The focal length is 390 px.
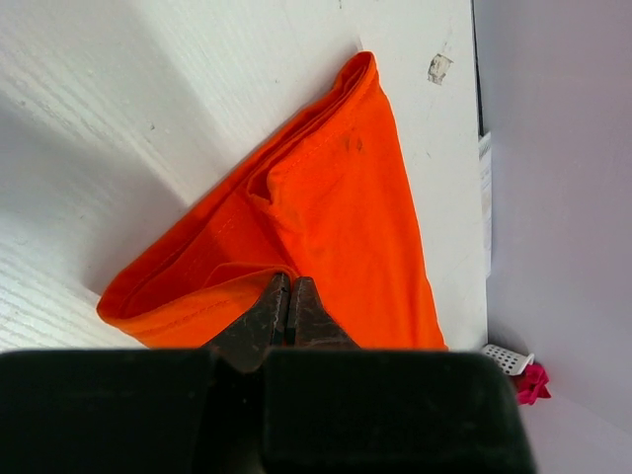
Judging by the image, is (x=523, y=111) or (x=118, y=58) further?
(x=523, y=111)

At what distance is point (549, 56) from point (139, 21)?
1.125ft

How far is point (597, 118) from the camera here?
1.149ft

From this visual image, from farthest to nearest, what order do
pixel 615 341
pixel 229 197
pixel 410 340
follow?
pixel 615 341
pixel 410 340
pixel 229 197

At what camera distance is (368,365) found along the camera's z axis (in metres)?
0.033

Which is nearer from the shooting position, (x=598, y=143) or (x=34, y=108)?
(x=34, y=108)

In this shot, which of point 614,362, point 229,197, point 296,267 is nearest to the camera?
point 229,197

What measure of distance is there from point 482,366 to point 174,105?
0.165 m

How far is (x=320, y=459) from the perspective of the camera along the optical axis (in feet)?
0.095

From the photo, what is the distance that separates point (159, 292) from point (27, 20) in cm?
11.5

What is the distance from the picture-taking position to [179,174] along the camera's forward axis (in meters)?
0.178

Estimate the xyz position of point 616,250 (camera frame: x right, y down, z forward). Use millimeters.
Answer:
(367, 11, 457)

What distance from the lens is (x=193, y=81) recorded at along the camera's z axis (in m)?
0.166

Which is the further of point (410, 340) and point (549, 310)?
point (549, 310)

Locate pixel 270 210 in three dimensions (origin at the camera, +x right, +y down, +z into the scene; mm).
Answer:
(-20, -16, 203)

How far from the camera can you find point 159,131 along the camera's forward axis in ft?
0.539

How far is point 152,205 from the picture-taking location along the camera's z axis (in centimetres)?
17.4

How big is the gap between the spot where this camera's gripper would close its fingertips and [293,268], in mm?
99

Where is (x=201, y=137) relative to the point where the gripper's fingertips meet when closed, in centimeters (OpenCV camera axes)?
(-4.4, -6.5, 3.0)

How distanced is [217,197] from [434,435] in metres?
0.180

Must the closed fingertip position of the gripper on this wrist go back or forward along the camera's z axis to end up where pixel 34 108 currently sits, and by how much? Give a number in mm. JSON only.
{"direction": "back", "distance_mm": 19}

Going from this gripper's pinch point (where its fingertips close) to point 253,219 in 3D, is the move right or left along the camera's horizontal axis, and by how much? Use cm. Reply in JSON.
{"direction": "left", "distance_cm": 2.5}

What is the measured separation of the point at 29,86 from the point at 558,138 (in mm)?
443

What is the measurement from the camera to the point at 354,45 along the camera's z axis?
226mm

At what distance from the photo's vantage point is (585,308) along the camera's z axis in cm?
58.8

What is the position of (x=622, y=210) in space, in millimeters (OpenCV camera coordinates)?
(334, -32, 408)

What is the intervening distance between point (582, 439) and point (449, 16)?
3.132ft
